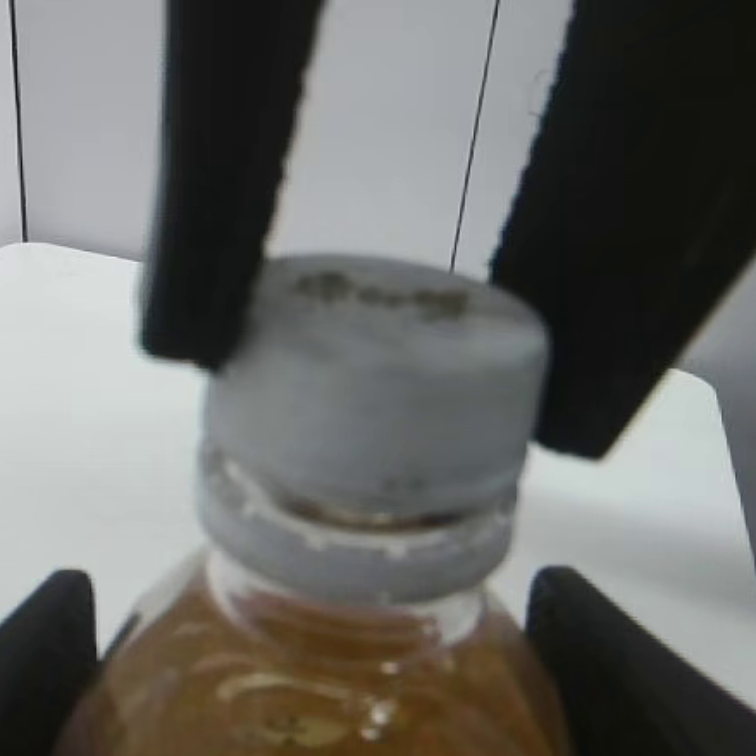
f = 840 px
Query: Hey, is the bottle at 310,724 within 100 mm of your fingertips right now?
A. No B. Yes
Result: B.
